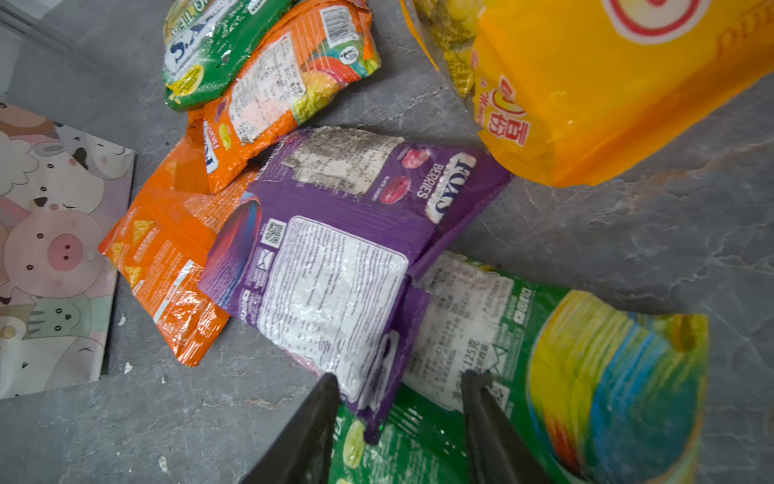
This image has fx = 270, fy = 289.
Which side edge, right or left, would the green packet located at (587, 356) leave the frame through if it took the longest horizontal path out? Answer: left
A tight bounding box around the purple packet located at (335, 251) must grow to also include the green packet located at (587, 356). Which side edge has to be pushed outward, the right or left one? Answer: right
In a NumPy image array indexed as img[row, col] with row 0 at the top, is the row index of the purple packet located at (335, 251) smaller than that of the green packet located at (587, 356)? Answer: yes
